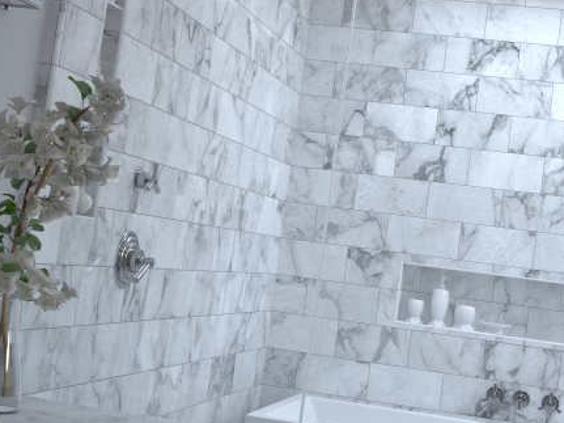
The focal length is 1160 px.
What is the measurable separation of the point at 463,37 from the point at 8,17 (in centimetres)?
524

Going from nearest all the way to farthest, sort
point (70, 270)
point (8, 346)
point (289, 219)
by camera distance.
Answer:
point (8, 346)
point (70, 270)
point (289, 219)

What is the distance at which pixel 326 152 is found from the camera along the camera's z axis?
24.2 feet

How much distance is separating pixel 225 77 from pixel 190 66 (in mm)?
292

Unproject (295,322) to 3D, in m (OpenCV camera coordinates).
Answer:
(0.08, 0.66, 6.93)

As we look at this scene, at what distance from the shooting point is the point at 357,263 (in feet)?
22.8

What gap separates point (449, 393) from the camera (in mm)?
6472

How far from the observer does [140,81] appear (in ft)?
20.9

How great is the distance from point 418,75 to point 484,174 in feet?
2.87

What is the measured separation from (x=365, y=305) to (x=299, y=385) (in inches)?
23.6

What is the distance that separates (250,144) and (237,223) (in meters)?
0.54

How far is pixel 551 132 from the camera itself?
7.10 m

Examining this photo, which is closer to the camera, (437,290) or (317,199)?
(437,290)

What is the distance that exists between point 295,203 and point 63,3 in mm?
4482

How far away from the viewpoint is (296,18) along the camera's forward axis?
7713mm

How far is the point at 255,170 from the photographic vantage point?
22.9 ft

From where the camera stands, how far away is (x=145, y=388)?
579cm

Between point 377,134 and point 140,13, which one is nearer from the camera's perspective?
point 140,13

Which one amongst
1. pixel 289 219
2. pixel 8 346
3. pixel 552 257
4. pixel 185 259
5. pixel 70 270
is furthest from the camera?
pixel 289 219

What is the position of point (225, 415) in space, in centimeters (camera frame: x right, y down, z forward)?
(-30, 111, 641)

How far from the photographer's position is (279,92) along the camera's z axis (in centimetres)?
738

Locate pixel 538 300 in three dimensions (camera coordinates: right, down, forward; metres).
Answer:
(1.49, 0.52, 6.70)
